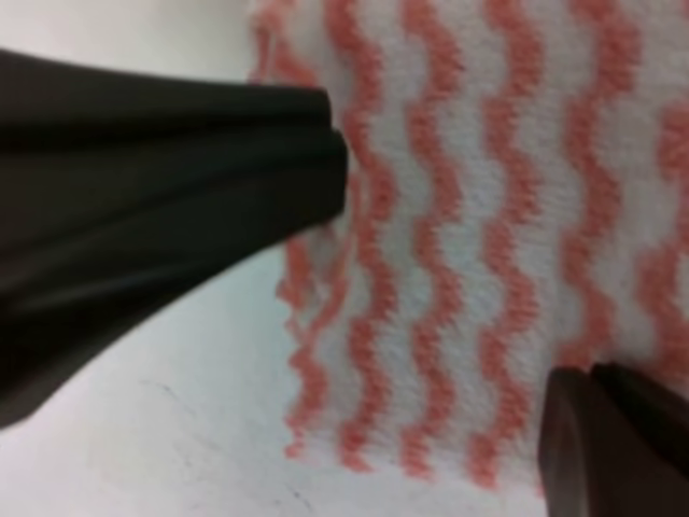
How far does the camera sit from the spot at 495,197? Reply in plain English.
That's 0.130m.
Estimate depth: the spot at 544,201. Reply in plain English.
About 0.128m.
Compute the depth of the spot at 206,357 in camera coordinates. Reply in plain English.
About 0.176m from the camera.
camera to the spot at 98,436 distance pls
Reply in plain English.
About 0.204m.
How much more distant than the spot at 603,177 is the spot at 124,54? Reply in plain English.
The spot at 124,54 is farther by 0.037m.
How far is the spot at 495,274 from me, looking through this camera? Reply in plain English.
That's 0.133m.
Using depth, how far is the spot at 603,177 from the spot at 124,54? Reply in plain English.
Around 0.113m, point to point.
